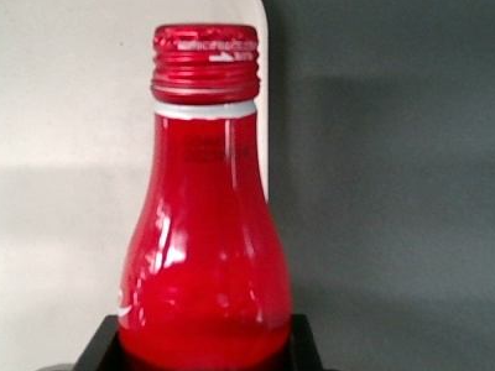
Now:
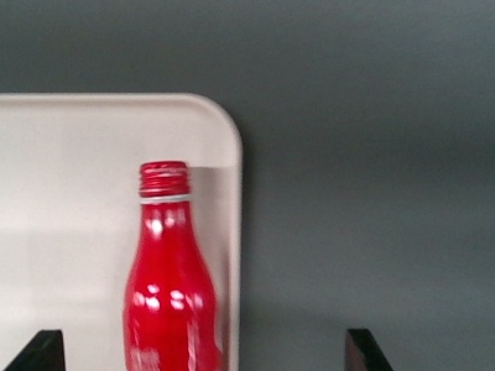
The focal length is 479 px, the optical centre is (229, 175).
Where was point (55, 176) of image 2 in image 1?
[12, 79]
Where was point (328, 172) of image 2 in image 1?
[397, 57]
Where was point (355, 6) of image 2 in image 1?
out of view
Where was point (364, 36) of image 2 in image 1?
out of view
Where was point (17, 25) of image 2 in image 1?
out of view
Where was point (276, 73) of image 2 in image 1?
out of view
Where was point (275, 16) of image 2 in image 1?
out of view
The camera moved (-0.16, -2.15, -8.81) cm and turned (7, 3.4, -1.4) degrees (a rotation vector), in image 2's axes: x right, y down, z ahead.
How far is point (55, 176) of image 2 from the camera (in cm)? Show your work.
Match in image 1: (12, 79)
Lens distortion: small
Corrected for the turn = (12, 79) rotated by (-7, -3.4, 1.4) degrees = (-17, 131)
Disparity in x = -17 - 55 = -72 px
Pixels from centre = -17 - 229 = -246 px
Depth = (focal length × move right - pixels from centre × move ahead) / disparity = (479 × (-0.16) - (-246) × (-8.81)) / (-72) = (-76.64 - 2167.26) / (-72) = -2243.9 / (-72) = 31.2 cm
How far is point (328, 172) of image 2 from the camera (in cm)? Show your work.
Match in image 1: (397, 57)
Lens distortion: small
Corrected for the turn = (397, 57) rotated by (-7, -3.4, 1.4) degrees = (364, 123)
Disparity in y = 123 - 172 = -49 px
Pixels from centre = 123 - 175 = -52 px
Depth = (focal length × move down - pixels from centre × move ahead) / disparity = (479 × (-2.15) - (-52) × (-8.81)) / (-49) = (-1029.85 - 458.12) / (-49) = -1487.97 / (-49) = 30.4 cm
